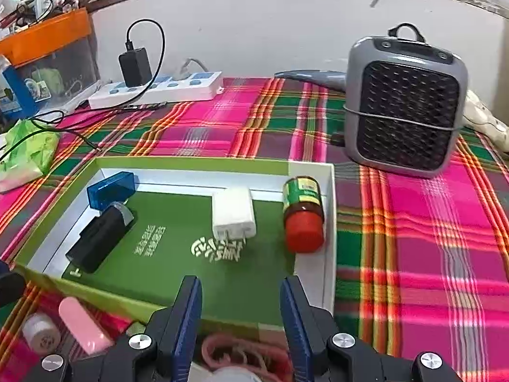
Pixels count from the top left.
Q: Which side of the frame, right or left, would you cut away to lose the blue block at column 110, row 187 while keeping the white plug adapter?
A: left
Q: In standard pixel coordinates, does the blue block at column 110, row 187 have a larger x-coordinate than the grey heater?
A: no
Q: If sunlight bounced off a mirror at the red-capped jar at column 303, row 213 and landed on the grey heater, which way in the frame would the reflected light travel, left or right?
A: right
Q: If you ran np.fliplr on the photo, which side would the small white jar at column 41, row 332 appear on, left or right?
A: right
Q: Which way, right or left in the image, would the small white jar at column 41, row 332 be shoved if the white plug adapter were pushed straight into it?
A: left
